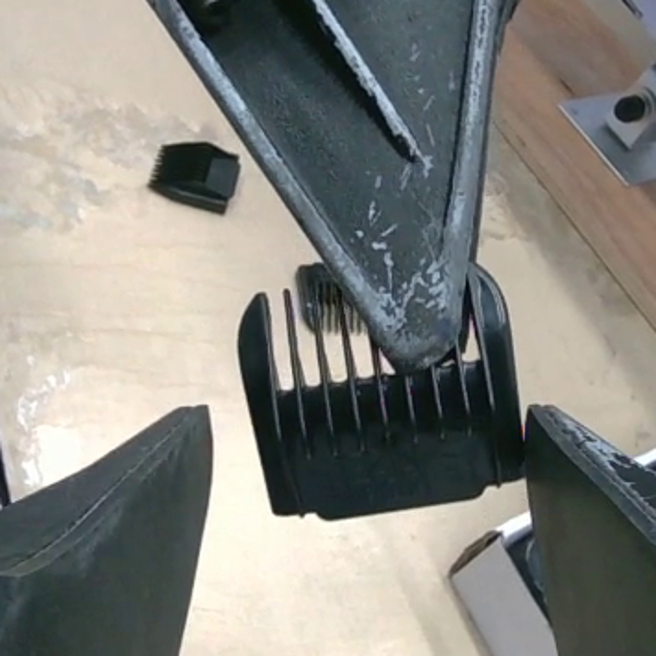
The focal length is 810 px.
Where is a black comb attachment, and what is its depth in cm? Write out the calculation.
Position in the image: (381, 442)
Edge pixels: (250, 413), (516, 379)
Apparent span = √((516 - 250)² + (413 - 379)²) = 268 px
Physical span ≈ 4.7 cm
Distance from the camera = focal length · physical span / apparent span = 810 · 4.7 / 268 = 14.2 cm
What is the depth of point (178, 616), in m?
0.109
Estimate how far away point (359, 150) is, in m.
0.141
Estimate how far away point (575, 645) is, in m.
0.100
